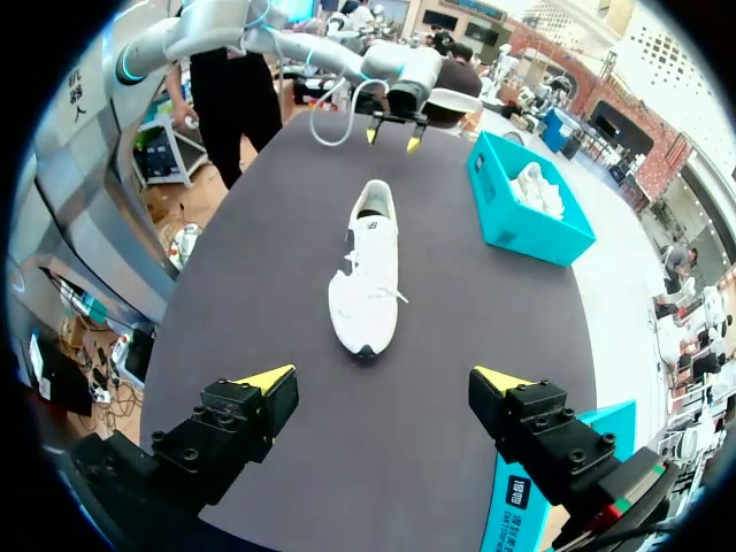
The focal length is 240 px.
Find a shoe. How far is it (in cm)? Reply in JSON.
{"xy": [363, 293], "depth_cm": 33.9}
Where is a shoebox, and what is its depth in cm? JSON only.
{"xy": [514, 227], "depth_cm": 47.1}
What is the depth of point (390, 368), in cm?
36.2
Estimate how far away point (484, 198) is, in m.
0.556
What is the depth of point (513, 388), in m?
0.078
